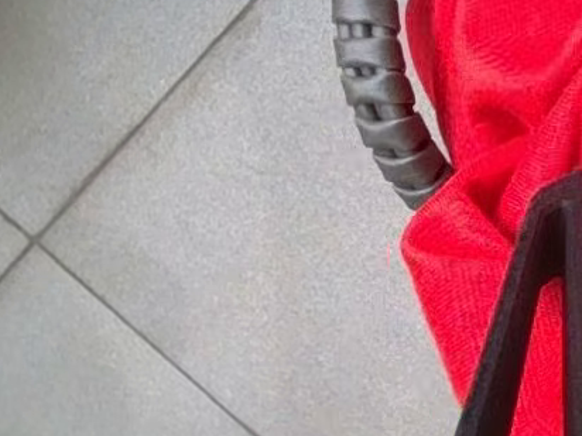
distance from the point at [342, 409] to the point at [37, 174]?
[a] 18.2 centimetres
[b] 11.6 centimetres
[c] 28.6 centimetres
[c] 28.6 centimetres
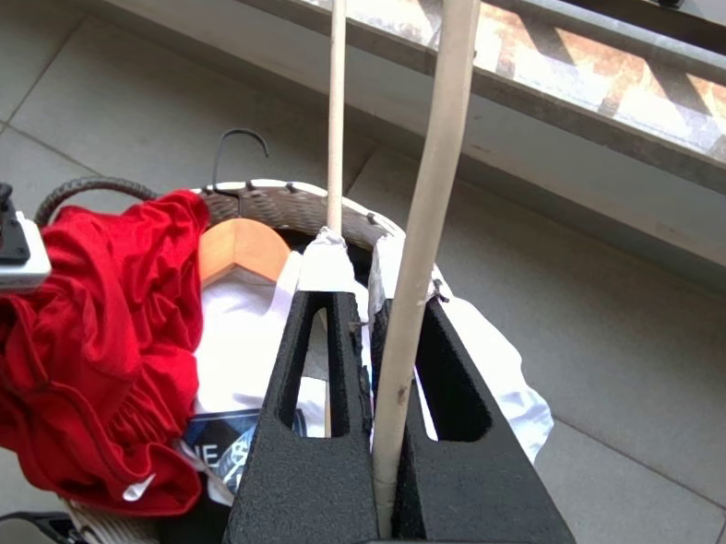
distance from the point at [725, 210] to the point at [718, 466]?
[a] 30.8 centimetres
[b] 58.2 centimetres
[a] 30.8 centimetres
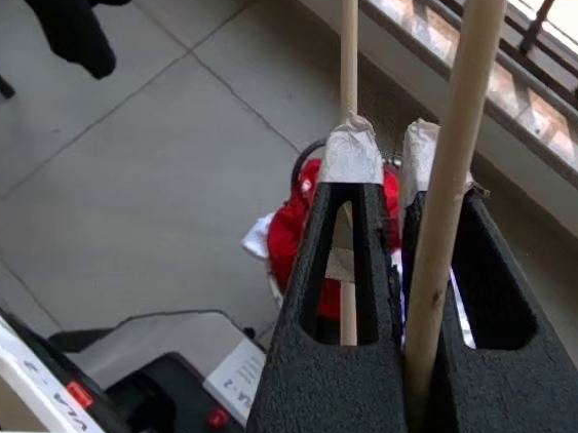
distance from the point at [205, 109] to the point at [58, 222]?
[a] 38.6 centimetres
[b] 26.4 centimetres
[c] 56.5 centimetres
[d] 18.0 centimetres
[a] 38.6 centimetres
